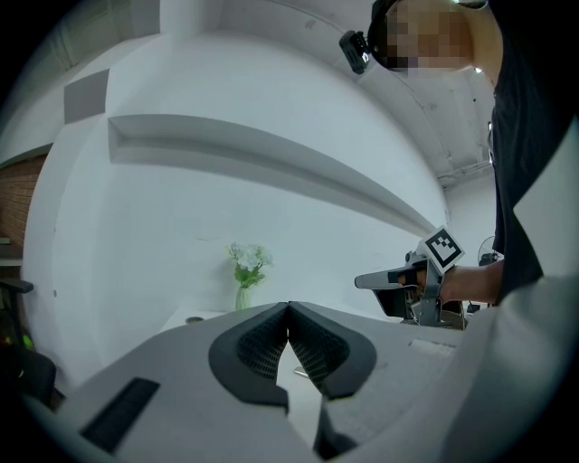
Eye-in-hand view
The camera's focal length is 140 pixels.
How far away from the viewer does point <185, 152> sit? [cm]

~50.0cm

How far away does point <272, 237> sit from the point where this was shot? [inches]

~24.2in

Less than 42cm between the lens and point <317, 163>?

Nope

